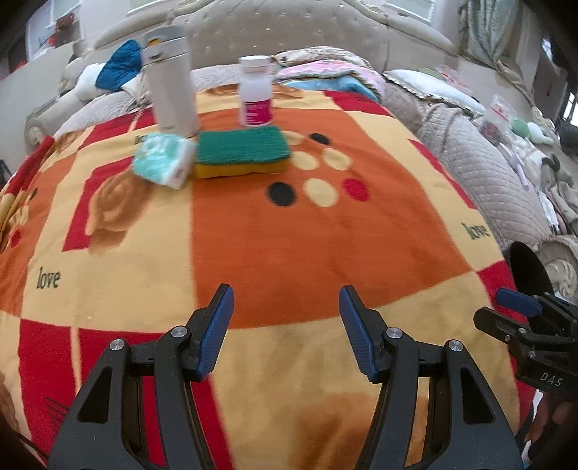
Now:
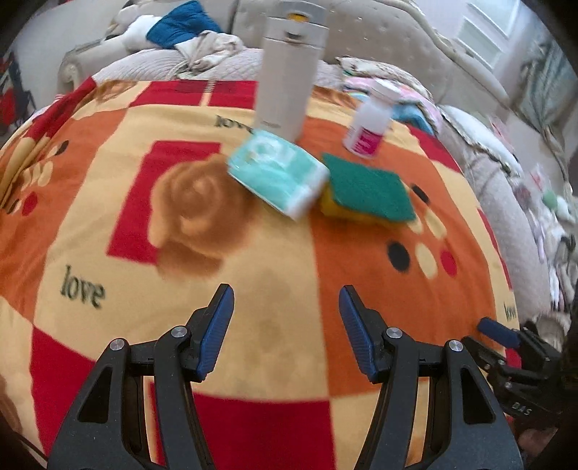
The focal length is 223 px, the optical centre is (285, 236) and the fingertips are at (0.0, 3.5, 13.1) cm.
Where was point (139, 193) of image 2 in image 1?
[82, 206]
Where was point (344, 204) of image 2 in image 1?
[205, 161]
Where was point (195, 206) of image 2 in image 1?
[113, 202]
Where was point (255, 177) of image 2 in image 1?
[145, 167]
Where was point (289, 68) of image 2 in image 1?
[163, 81]
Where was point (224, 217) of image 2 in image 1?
[131, 202]
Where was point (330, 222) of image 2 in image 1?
[209, 182]
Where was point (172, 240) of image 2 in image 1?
[98, 229]
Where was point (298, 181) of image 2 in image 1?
[171, 157]
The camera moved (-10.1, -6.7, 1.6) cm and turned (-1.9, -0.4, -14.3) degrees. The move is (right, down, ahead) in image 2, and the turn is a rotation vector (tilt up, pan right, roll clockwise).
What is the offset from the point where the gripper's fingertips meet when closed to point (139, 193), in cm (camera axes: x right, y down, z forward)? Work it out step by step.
In image 1: (82, 206)
Lens distortion: too large to triangulate
Depth by eye ~ 17.7 cm
Right of the camera ~ -13.9 cm
Down from the camera ~ -4.0 cm
From the fingertips = (right, down, depth) - fingertips = (-13.9, -4.0, 17.7) - (0.0, 3.5, 13.1) = (-13.9, -7.5, 4.6) cm
Is that point where the fingertips would close? no
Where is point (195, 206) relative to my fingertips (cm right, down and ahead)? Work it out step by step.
In image 1: (113, 202)
Lens distortion: too large to triangulate
Depth by eye ~ 18.2 cm
Right of the camera ~ -7.8 cm
Down from the camera ~ -2.6 cm
From the fingertips = (right, down, depth) - fingertips = (-7.8, -2.6, 18.2) - (0.0, 3.5, 13.1) = (-7.8, -6.1, 5.1) cm
Is that point where the fingertips would close? no
